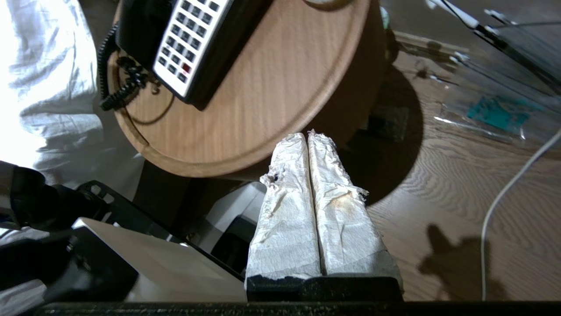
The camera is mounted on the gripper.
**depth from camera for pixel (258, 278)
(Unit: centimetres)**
approximately 6.8 centimetres

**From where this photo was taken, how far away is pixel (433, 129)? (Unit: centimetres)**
approximately 76.5 centimetres

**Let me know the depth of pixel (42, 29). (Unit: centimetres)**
approximately 49.4 centimetres

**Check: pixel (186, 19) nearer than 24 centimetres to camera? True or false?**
false

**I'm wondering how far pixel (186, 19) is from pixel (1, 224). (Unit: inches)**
approximately 17.9 inches

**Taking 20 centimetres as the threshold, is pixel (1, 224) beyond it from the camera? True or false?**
true

